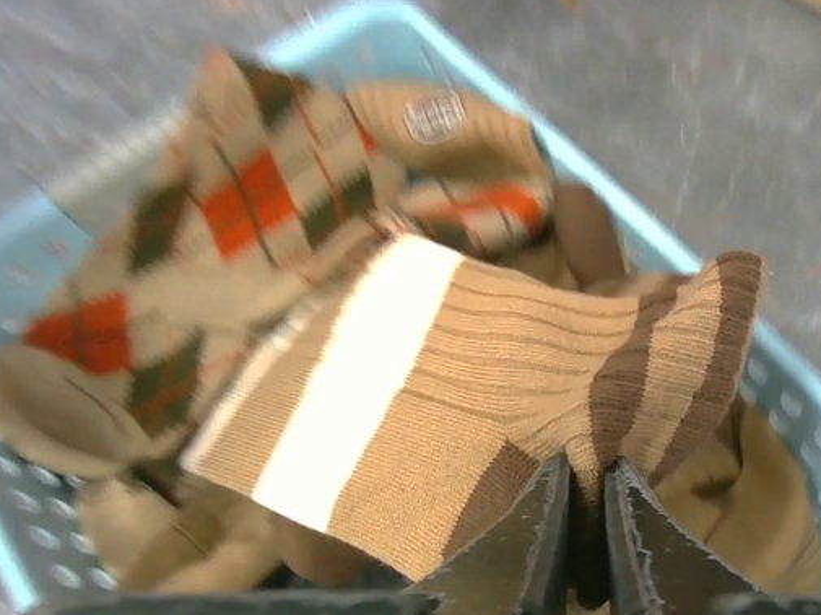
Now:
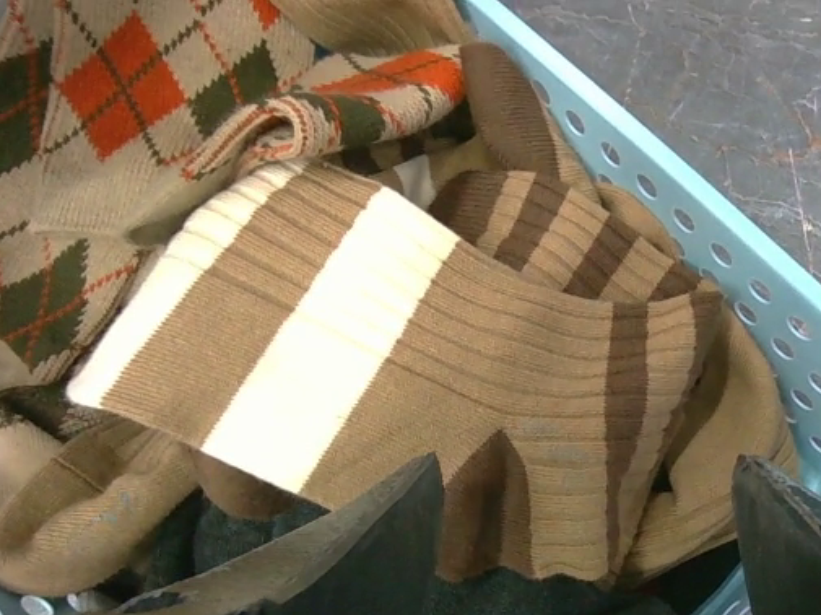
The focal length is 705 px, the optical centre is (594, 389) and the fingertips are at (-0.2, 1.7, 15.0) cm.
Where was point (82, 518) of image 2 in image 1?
[193, 579]
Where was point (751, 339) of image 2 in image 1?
[781, 441]
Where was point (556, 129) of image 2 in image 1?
[626, 255]
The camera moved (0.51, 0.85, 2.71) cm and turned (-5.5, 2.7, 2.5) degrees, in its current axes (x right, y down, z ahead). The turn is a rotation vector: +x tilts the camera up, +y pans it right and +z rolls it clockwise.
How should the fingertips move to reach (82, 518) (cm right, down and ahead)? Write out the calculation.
Match in image 1: (193, 579)
Lens distortion: small
With the camera's turn undone = (193, 579) rotated by (5.5, -2.7, -2.5) degrees = (165, 530)
Parallax in x = 165 − 82 = 83 px
Pixels from centre = 165 − 594 = -429 px
Depth = (focal length × move right − pixels from centre × move ahead) / parallax = (705 × 0.51 − (-429) × 2.71) / 83 = (359.55 − (-1162.59)) / 83 = 1522.14 / 83 = 18.3 cm
Right of the camera ≈ -13.5 cm
Down from the camera ≈ 3.4 cm
Offset = (right, down, depth) − fingertips = (-13.5, 3.4, 18.3) − (-0.2, 1.7, 15.0) = (-13.3, 1.7, 3.3) cm
Between the fingers? no
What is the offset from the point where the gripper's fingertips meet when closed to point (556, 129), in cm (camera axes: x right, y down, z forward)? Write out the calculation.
Match in image 1: (626, 255)
Lens distortion: small
With the camera's turn undone = (626, 255) rotated by (5.5, -2.7, -2.5) degrees = (586, 183)
Parallax in y = 183 − 129 = 54 px
Pixels from centre = 183 − 389 = -206 px
Depth = (focal length × move down − pixels from centre × move ahead) / parallax = (705 × 0.85 − (-206) × 2.71) / 54 = (599.25 − (-558.26)) / 54 = 1157.51 / 54 = 21.4 cm
Right of the camera = (x − centre x) × depth / focal length = (556 − 594) × 21.4 / 705 = -1.2 cm
Down from the camera = (y − centre y) × depth / focal length = (129 − 389) × 21.4 / 705 = -7.9 cm
Offset = (right, down, depth) − fingertips = (-1.2, -7.9, 21.4) − (-0.2, 1.7, 15.0) = (-1.0, -9.6, 6.4) cm
Between the fingers? no
